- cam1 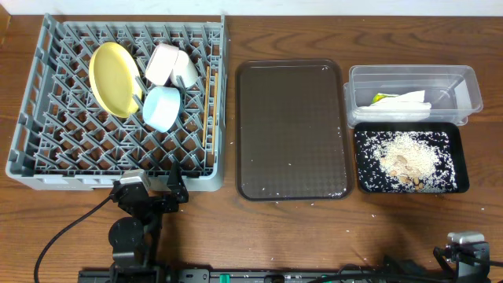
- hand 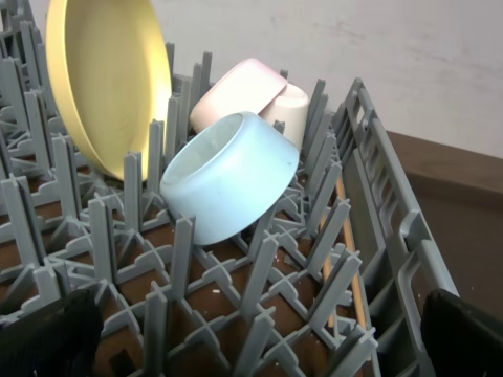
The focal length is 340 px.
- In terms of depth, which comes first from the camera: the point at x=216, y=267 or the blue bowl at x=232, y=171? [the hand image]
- the blue bowl at x=232, y=171
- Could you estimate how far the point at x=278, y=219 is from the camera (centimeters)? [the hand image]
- about 33.4 centimetres
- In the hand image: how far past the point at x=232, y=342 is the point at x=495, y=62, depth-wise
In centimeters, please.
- about 29.2 centimetres
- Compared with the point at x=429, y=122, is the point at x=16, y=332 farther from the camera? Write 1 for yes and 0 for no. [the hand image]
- 0
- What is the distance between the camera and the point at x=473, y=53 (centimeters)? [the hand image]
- about 52.4 centimetres
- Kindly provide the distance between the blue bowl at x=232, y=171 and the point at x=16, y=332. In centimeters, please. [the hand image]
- about 16.4 centimetres
